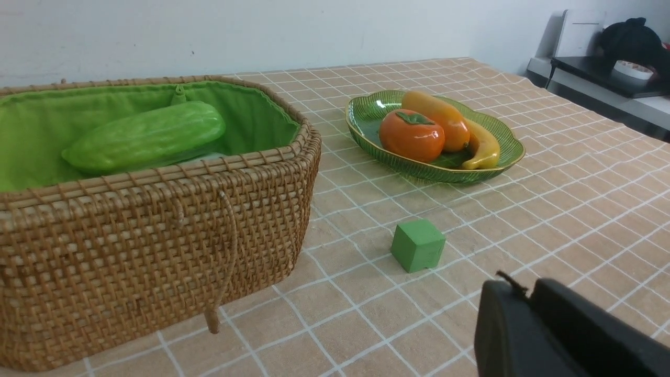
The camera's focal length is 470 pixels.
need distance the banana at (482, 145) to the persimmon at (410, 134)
Roughly 106 millimeters.
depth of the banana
Roughly 641 millimeters.
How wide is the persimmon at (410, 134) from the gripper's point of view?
Roughly 88 millimeters.
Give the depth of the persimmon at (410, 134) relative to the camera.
Roughly 614 millimeters.
